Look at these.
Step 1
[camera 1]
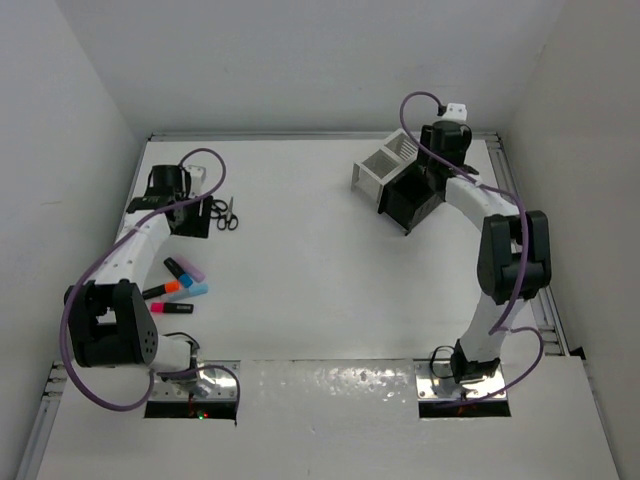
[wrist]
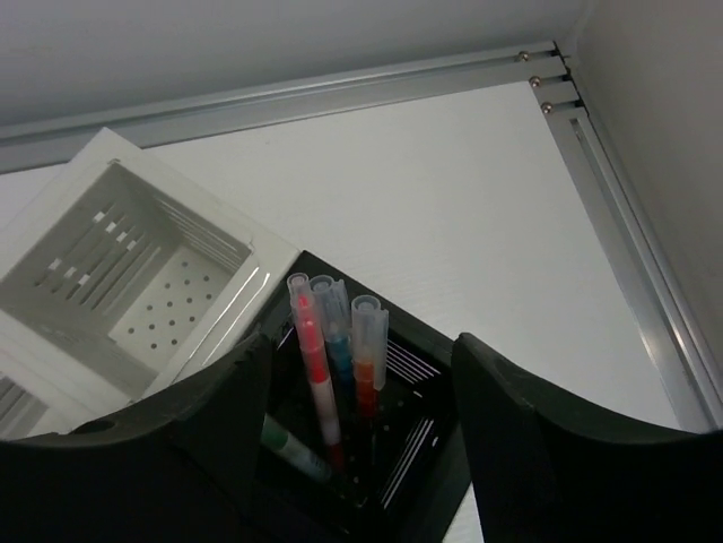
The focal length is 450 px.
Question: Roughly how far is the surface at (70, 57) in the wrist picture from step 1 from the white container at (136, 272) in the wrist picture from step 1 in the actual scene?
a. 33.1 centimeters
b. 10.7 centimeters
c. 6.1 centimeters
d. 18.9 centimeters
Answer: d.

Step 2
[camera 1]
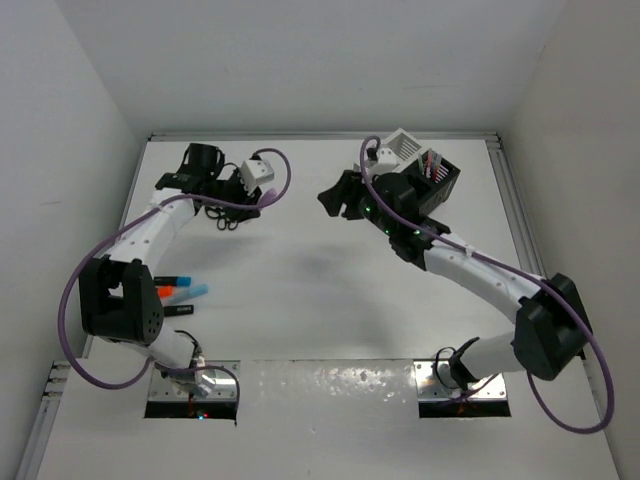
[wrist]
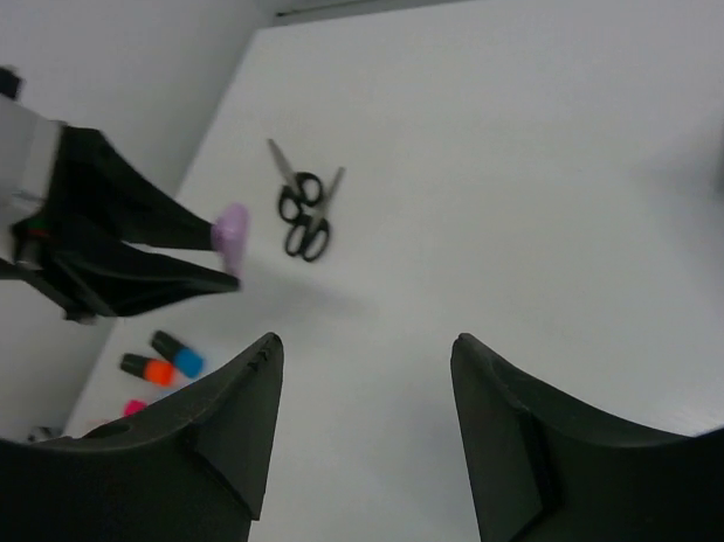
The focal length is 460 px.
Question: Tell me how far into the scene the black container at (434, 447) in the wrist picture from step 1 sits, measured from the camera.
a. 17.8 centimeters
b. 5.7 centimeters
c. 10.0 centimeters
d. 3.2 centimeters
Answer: a.

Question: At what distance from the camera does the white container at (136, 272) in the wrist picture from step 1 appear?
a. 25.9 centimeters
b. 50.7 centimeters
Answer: a.

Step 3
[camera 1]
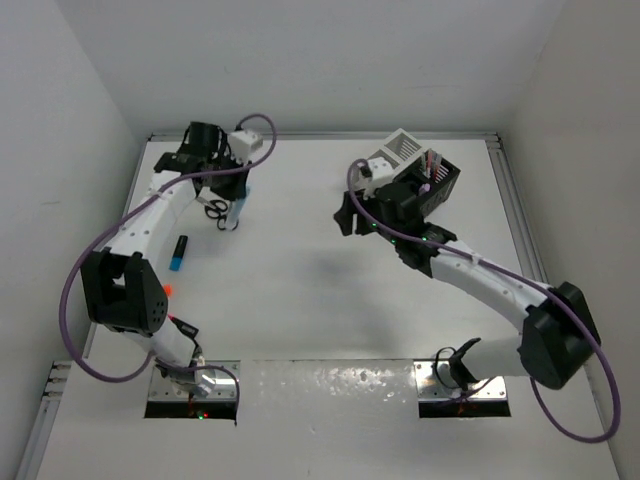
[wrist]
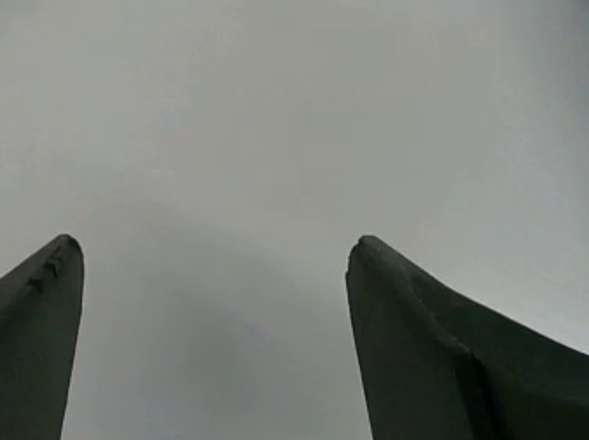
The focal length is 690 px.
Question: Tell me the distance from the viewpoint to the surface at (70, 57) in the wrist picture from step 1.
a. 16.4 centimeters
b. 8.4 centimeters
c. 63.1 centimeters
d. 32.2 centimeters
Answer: d.

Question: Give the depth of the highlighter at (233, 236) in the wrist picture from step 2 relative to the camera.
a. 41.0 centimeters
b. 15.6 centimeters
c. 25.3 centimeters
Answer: c.

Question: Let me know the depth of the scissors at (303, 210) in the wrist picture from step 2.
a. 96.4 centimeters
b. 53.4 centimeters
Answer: b.

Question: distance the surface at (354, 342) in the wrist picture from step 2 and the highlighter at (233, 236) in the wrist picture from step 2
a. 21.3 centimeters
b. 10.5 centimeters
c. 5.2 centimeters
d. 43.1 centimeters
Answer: a.

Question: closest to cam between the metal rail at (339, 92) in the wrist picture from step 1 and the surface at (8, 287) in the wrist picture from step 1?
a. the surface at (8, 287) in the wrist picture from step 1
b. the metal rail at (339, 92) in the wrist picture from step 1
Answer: a.

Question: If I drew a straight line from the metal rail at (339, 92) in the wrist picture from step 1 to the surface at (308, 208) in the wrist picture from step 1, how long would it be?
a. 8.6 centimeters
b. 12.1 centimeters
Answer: b.

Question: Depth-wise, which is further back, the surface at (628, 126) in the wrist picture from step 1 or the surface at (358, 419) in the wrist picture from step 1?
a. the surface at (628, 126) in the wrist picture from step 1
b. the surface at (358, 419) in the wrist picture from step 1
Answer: a.

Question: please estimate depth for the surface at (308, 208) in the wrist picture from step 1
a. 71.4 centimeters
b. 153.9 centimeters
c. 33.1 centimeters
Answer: c.

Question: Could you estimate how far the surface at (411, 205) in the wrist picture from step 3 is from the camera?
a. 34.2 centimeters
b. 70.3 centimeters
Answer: a.

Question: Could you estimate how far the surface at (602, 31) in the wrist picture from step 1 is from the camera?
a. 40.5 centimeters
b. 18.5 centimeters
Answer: a.

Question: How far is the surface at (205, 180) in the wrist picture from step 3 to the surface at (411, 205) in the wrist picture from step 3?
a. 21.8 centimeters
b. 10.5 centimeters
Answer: b.

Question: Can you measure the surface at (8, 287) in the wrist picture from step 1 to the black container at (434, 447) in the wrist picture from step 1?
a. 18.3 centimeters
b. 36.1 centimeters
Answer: a.

